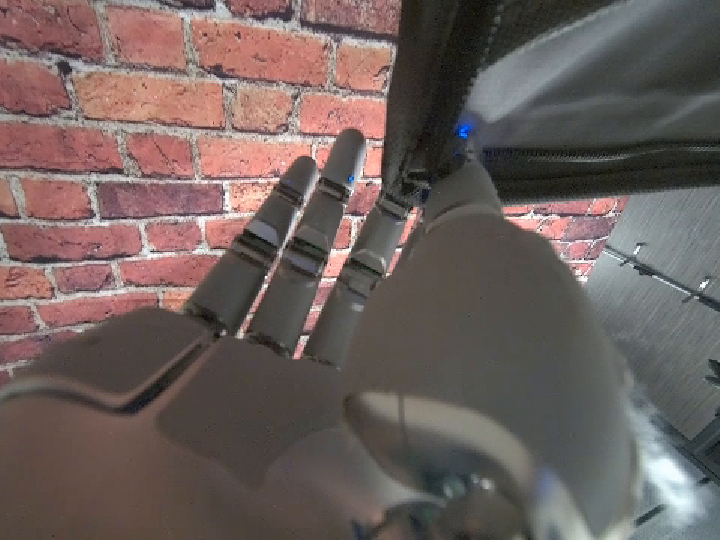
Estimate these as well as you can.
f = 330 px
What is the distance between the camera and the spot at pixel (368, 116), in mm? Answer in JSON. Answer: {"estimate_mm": 581}
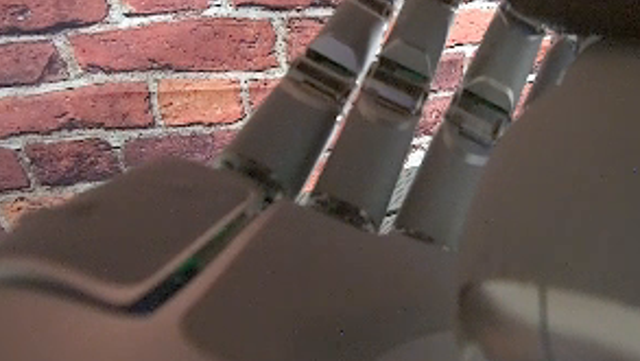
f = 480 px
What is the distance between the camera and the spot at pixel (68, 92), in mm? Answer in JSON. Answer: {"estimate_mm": 596}
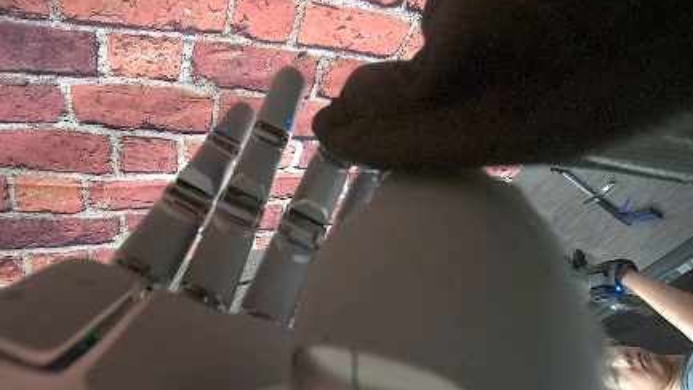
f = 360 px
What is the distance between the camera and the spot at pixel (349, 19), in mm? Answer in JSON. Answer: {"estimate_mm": 540}
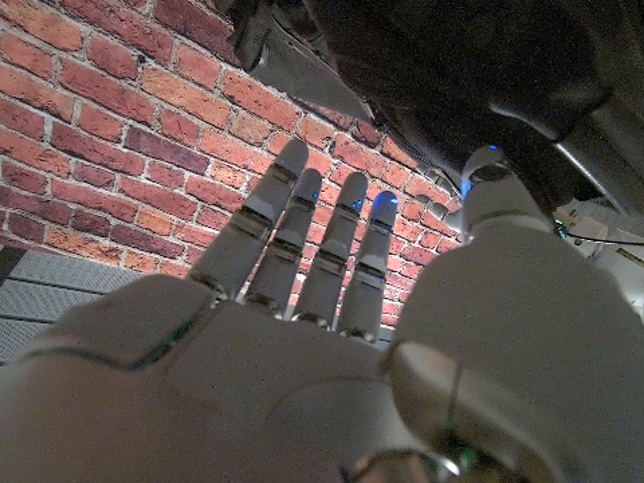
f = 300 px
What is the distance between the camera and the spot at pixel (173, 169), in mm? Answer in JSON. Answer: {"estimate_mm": 815}
